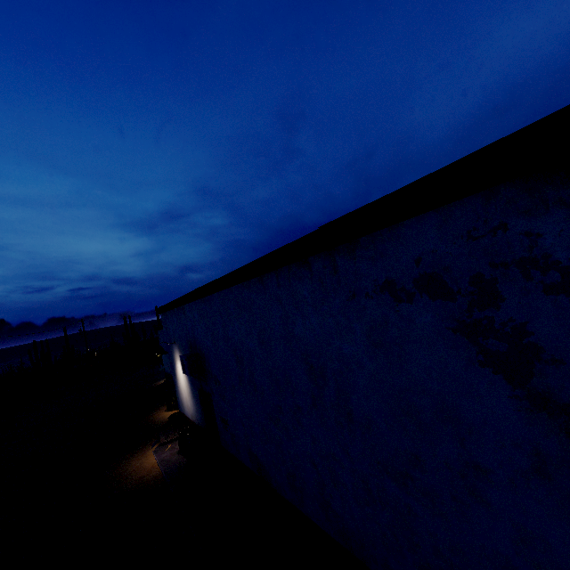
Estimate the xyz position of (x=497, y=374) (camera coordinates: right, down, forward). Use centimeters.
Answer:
(159, 67, 213)

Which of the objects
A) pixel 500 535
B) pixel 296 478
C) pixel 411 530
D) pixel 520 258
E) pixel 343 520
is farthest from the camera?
pixel 296 478

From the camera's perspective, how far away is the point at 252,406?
5777mm

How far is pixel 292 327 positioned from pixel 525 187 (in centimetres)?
305

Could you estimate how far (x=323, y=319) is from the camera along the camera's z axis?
11.9 ft

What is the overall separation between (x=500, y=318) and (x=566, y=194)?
34.2 inches

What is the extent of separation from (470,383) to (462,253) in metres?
1.05

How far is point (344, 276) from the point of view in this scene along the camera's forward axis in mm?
3232

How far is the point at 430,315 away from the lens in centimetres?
248

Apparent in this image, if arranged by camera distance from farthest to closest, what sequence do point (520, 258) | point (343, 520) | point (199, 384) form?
point (199, 384)
point (343, 520)
point (520, 258)

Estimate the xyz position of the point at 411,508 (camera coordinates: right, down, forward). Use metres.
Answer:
(1.31, 2.31, 2.94)

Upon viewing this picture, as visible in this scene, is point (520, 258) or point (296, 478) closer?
point (520, 258)

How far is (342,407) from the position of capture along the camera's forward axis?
358 centimetres

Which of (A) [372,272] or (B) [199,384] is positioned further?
(B) [199,384]

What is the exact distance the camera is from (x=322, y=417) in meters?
3.94

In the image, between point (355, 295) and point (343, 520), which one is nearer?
point (355, 295)

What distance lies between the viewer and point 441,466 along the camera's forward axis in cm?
261

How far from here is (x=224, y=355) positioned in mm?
6613

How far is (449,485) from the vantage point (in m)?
2.57

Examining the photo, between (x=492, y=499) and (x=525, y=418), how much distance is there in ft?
2.69

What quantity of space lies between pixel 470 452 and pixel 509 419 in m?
0.50

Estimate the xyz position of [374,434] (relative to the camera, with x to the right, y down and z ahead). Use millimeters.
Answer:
(1008, 1680, 3209)

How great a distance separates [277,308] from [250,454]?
12.5 ft
